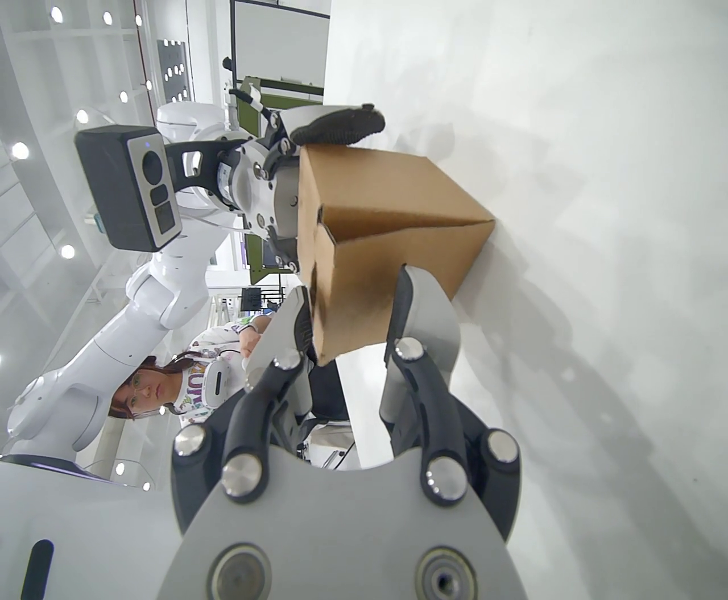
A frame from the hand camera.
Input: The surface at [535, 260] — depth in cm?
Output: Approx. 10.7 cm
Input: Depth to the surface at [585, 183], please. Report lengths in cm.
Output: Approx. 8.6 cm
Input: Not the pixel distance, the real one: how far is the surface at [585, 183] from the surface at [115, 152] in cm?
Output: Approx. 19.4 cm
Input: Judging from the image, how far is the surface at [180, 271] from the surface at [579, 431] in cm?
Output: Approx. 50.1 cm
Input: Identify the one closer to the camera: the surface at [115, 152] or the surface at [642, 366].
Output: The surface at [642, 366]
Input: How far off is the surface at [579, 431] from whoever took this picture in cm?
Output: Approx. 9.0 cm
